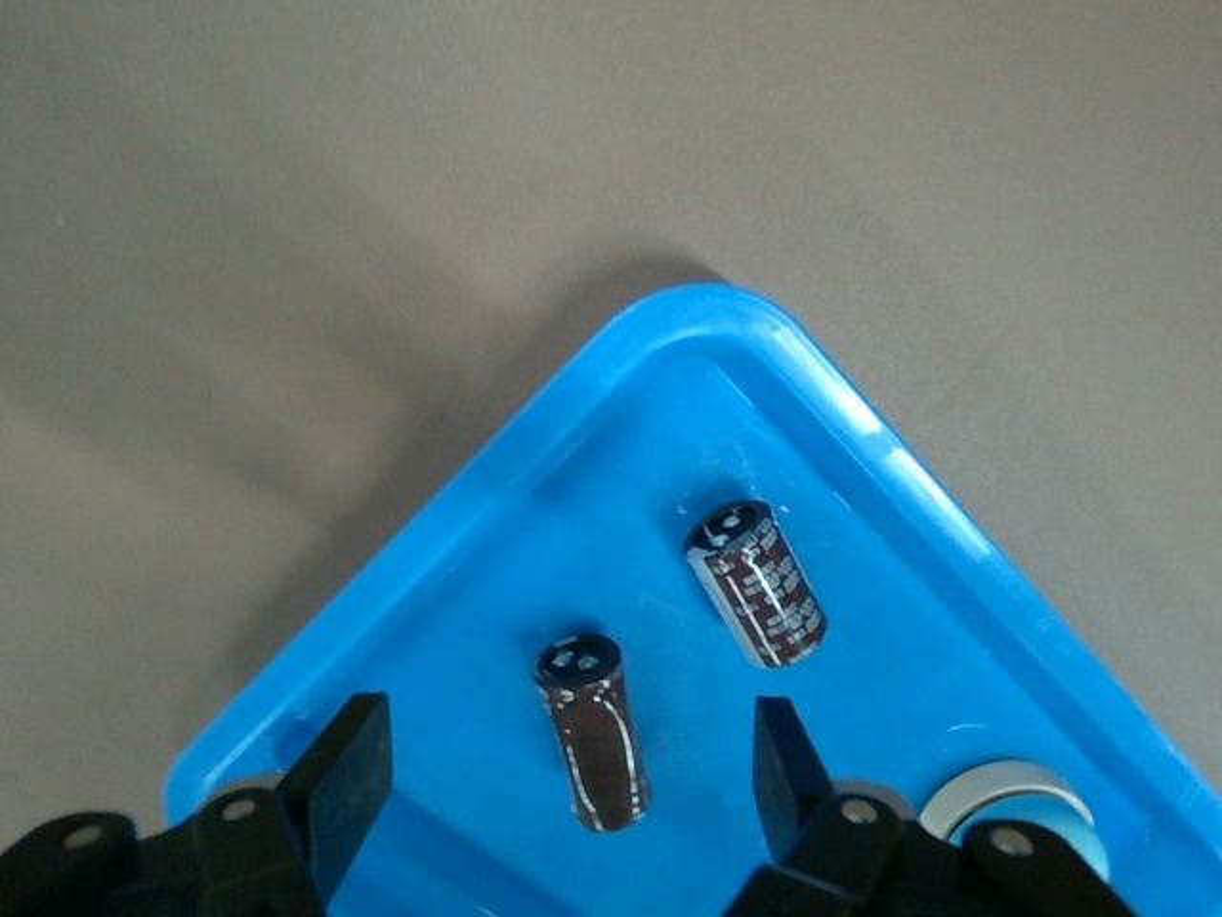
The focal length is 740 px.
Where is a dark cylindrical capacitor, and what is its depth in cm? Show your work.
Pixel: (579, 673)
Endpoints: (572, 639), (612, 830)
Span in the image = sqrt((612 - 572)^2 + (830 - 639)^2) = 195 px
True span ≈ 6.8 cm
Depth = focal length * true span / span in the image = 740 * 6.8 / 195 = 25.8 cm
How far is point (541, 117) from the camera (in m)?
0.205
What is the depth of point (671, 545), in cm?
24.7
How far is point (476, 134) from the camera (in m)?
0.206
